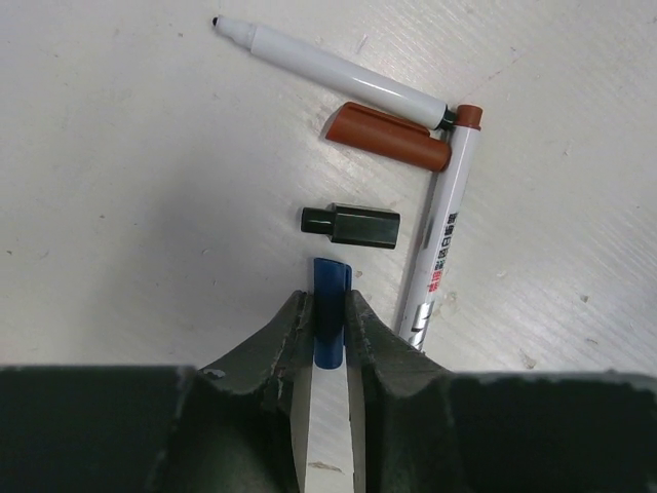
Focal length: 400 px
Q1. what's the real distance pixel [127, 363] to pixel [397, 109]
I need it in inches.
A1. 5.3 inches or so.

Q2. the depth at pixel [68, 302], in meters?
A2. That's 0.141 meters.

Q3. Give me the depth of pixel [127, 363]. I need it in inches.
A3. About 5.9 inches.

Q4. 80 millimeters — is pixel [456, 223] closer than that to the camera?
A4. No

